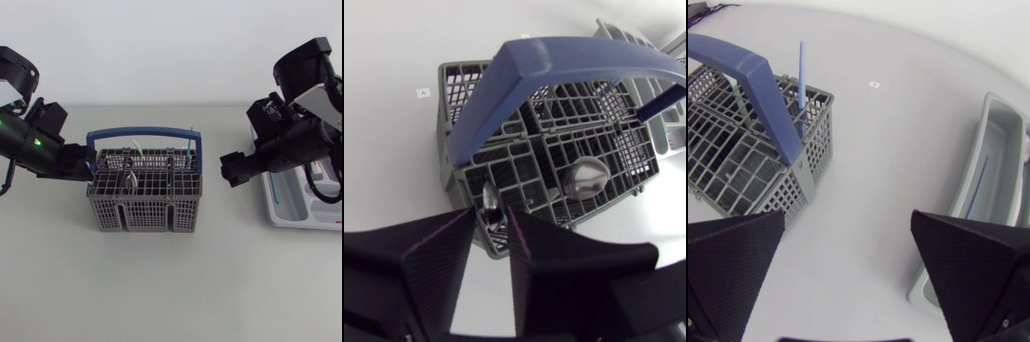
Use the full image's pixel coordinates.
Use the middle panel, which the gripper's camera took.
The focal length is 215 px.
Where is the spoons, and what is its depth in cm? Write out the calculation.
Location: (590, 176)
Endpoints: (586, 156), (586, 199)
Apparent span = 199 - 156 = 43 px
True span ~ 3.1 cm
Depth = focal length * true span / apparent span = 215 * 3.1 / 43 = 15.5 cm
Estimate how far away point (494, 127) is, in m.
0.09
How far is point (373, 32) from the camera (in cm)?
27.1
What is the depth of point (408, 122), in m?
0.25
